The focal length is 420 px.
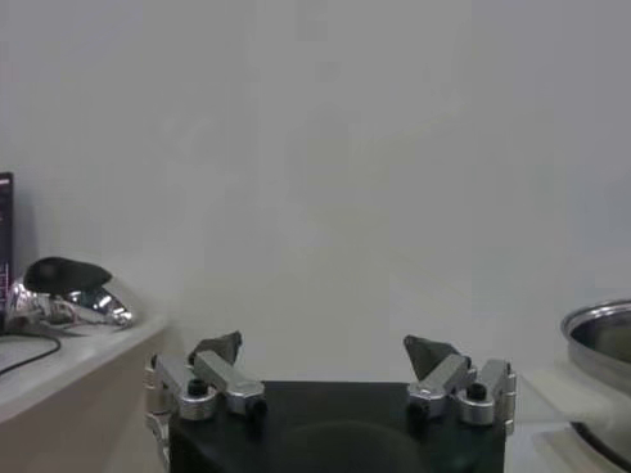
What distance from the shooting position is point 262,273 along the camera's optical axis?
2.210 ft

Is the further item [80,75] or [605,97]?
[80,75]

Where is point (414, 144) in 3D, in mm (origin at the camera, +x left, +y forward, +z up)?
(-150, 643, 139)

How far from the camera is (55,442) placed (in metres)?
0.731

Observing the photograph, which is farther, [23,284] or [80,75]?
[80,75]

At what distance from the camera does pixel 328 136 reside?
2.158 feet

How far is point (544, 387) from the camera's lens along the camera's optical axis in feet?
1.037

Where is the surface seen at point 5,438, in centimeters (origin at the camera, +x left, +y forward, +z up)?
(55.8, 74.4, -36.4)

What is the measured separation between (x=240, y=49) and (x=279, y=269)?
0.355m

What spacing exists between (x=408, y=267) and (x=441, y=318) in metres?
0.091

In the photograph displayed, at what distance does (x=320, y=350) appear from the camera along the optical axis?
0.666m

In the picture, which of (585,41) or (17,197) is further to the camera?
(17,197)

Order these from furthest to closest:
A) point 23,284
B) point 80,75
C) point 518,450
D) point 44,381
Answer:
point 80,75 > point 23,284 > point 518,450 > point 44,381

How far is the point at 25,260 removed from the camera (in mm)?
718

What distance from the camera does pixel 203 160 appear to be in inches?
26.78

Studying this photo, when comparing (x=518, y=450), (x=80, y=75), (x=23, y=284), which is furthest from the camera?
(x=80, y=75)

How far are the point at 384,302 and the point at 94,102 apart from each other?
58.1 cm

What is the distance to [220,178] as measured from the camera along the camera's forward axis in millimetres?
678

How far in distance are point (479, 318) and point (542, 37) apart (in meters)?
0.422

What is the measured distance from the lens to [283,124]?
0.665 meters

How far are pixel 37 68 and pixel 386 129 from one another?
0.599 metres

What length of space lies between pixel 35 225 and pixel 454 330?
71.7 cm

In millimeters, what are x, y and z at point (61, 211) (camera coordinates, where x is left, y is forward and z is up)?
(435, 711, 43)
